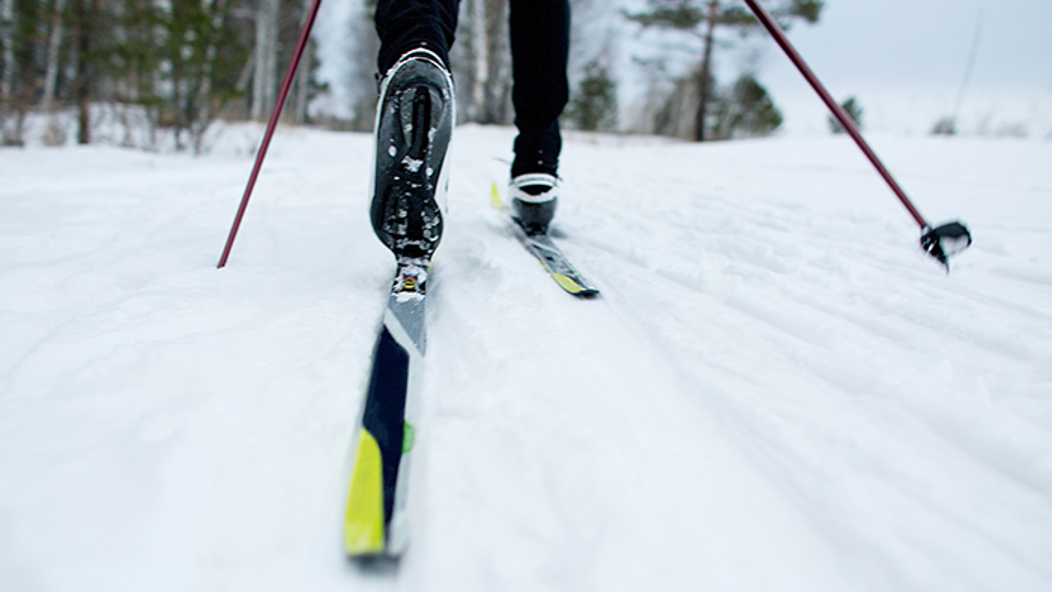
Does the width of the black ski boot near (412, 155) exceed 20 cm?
No.

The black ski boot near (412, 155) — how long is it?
32.2 cm.

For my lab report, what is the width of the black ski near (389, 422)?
4.9 cm.

